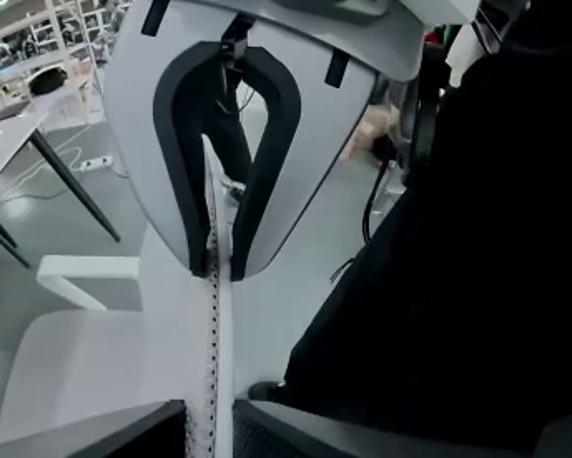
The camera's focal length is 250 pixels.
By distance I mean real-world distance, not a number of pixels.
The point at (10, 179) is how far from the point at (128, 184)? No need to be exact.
approximately 130 cm
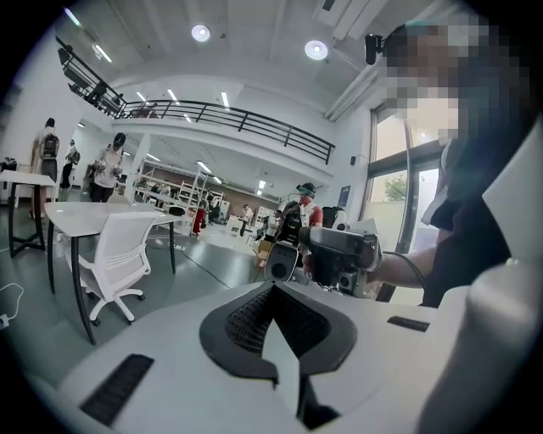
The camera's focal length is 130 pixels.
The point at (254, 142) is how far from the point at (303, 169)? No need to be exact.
approximately 139 cm
